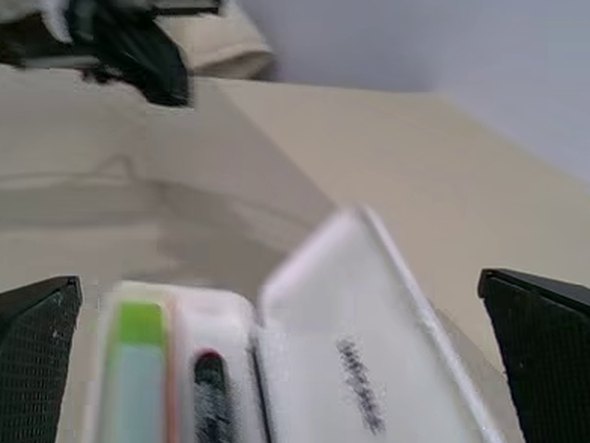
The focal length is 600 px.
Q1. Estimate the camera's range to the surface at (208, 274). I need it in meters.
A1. Approximately 0.367 metres.

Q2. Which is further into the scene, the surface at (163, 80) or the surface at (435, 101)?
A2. The surface at (435, 101).

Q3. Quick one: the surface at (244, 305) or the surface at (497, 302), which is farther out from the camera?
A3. The surface at (244, 305).

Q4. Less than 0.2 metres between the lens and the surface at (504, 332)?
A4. Yes.

